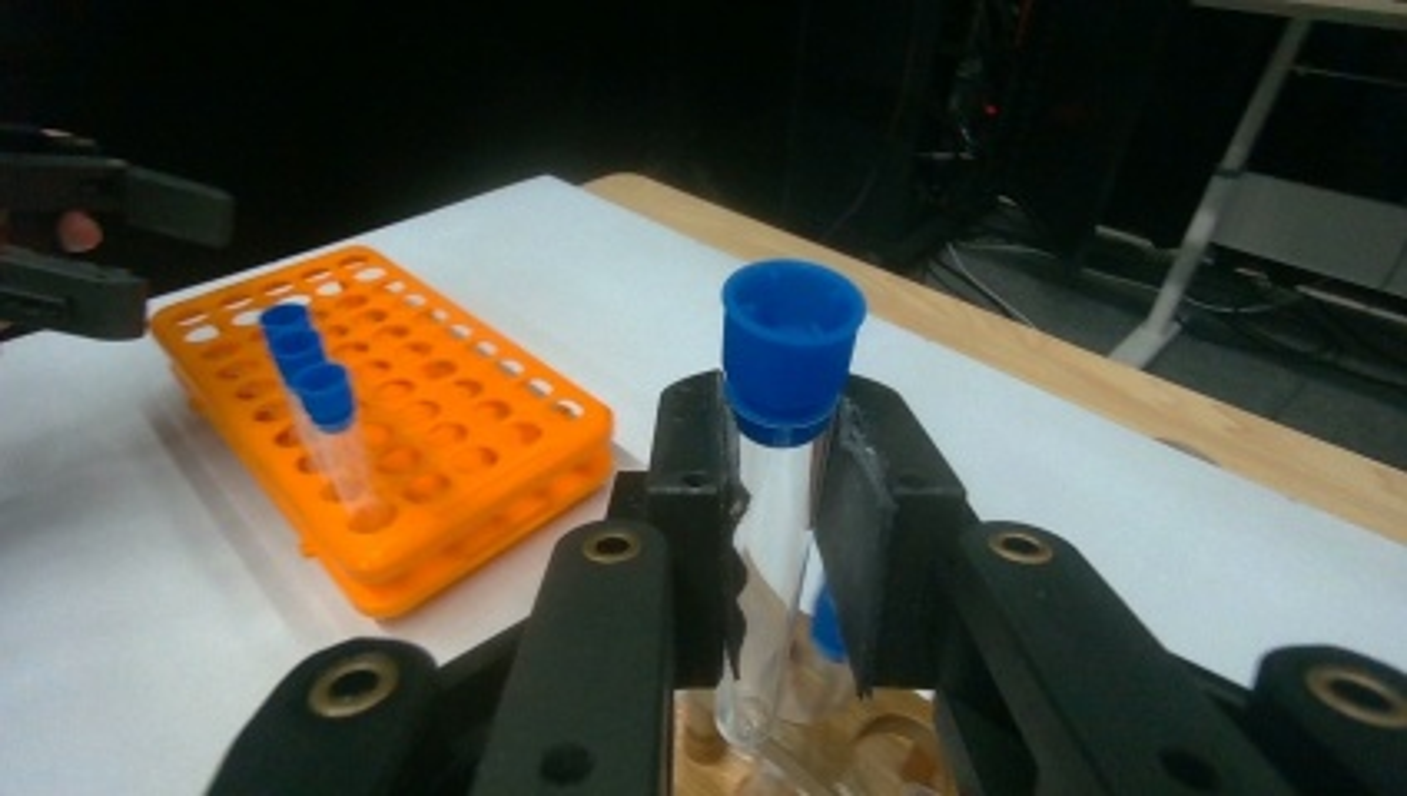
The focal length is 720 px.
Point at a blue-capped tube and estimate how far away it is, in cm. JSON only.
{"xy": [794, 306], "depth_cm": 7.9}
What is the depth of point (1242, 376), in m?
1.50
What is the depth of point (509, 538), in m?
0.30
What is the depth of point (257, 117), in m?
1.00
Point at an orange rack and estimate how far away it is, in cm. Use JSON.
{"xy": [486, 436], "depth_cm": 30.5}
